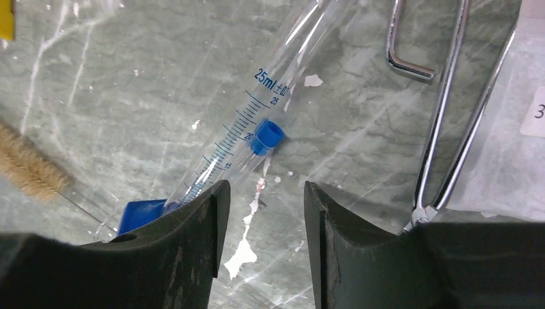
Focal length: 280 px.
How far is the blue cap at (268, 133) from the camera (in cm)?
15.2
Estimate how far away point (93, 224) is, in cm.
22.3
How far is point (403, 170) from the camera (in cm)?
14.5
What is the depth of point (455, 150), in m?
0.13
